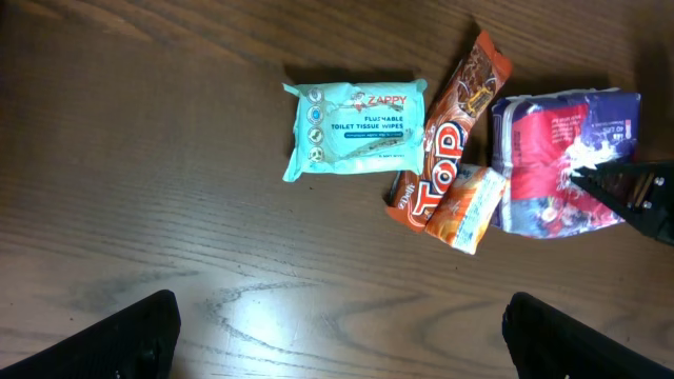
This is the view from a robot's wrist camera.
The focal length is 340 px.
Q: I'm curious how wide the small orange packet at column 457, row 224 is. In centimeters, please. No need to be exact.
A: Approximately 4 cm
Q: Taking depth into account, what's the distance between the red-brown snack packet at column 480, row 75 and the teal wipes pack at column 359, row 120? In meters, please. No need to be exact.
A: Approximately 0.11 m
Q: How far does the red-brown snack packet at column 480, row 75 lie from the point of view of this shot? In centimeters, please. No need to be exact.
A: Approximately 29 cm
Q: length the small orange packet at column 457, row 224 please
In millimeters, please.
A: Approximately 72 mm
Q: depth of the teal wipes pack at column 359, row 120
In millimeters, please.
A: Approximately 275 mm
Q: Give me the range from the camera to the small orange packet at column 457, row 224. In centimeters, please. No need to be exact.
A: Approximately 29 cm
